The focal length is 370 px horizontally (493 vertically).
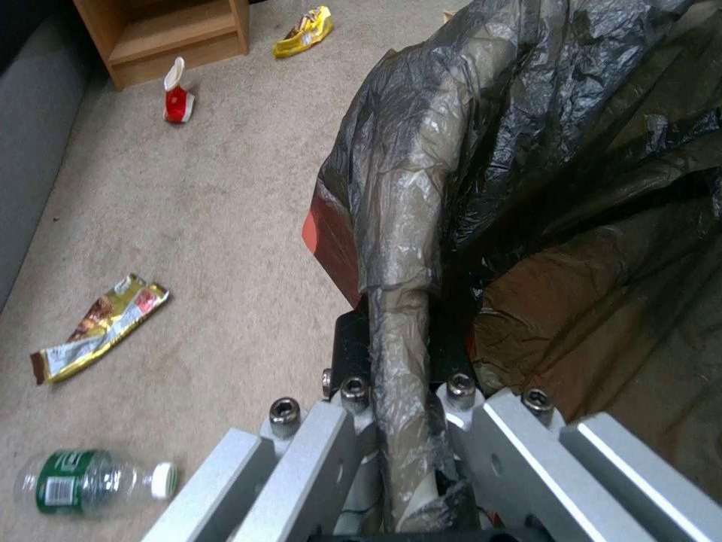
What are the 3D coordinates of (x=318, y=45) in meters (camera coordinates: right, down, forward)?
(-0.115, -0.469, 1.004)

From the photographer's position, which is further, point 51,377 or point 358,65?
point 358,65

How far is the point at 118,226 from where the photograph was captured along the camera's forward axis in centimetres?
73.3

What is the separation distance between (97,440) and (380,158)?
1.891 feet

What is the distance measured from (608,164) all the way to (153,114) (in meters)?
1.02

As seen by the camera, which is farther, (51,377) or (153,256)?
(153,256)

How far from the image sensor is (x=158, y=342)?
58.7 centimetres

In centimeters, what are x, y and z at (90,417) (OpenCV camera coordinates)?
(-39.5, 15.6, 53.5)

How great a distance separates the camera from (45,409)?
549 mm

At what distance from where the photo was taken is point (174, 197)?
75.8cm

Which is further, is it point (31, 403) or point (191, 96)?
point (191, 96)

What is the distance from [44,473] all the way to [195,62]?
86.5cm

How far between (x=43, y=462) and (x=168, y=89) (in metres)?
0.62

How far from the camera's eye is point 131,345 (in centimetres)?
59.0

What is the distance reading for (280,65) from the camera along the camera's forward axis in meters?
0.97

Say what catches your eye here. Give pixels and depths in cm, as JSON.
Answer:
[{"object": "green-labelled bottle", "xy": [94, 479], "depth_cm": 43.5}]

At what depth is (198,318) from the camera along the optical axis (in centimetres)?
60.0

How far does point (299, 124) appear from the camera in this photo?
0.83 m
